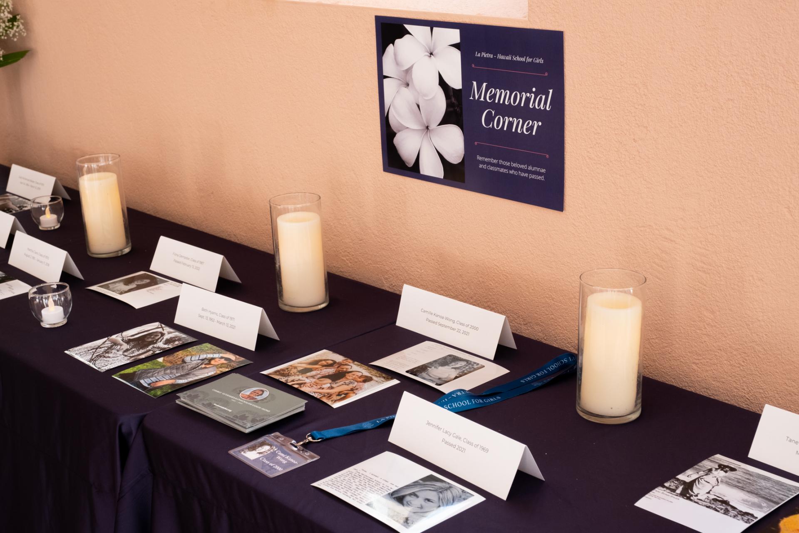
The width of the glass cylinder candle holder seen at (610, 345) is 0.08 metres.
The length of the name card with printed text seen at (460, 445) is about 0.19 metres.
The estimated depth of the name card with printed text seen at (460, 445) from the camera is 1.53 metres.
A ruler laid along the glass cylinder candle holder seen at (610, 345) would read about 0.19 metres.
